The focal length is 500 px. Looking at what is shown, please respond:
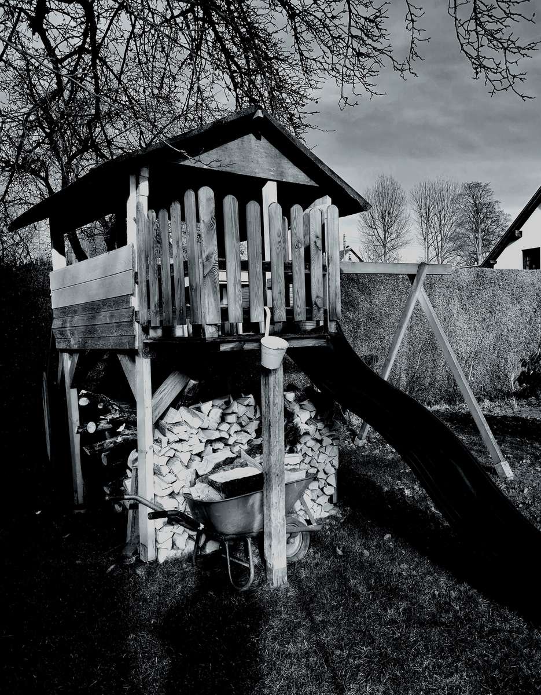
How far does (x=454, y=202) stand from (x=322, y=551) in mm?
49202

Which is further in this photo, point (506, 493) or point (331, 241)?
point (506, 493)

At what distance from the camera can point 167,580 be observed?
3.97 metres

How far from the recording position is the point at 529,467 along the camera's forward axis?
6289 millimetres

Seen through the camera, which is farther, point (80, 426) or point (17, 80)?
point (17, 80)

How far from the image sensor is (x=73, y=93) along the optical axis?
632 centimetres

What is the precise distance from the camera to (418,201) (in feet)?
159

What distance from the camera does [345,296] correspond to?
362 inches

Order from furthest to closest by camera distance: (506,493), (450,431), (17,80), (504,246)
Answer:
(504,246) → (17,80) → (506,493) → (450,431)

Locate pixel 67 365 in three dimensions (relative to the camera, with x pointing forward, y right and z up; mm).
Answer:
(6145, -2491, -216)

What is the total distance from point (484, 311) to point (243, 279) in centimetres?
574

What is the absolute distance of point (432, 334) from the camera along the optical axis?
10203 mm

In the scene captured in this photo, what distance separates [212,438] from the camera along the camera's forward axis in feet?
15.8

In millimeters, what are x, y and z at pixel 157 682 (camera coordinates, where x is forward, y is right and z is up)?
(2834, -642, -1894)

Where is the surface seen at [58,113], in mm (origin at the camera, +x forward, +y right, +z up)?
(7285, -3089, 3404)

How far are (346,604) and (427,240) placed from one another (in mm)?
49365

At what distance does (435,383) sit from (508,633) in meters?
7.37

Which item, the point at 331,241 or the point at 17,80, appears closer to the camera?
the point at 331,241

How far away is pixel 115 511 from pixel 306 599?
8.55 feet

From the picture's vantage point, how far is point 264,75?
7.15m

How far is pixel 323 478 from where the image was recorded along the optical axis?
518cm

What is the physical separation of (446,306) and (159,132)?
705cm

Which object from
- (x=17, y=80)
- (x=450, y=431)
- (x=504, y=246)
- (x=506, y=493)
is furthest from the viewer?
(x=504, y=246)
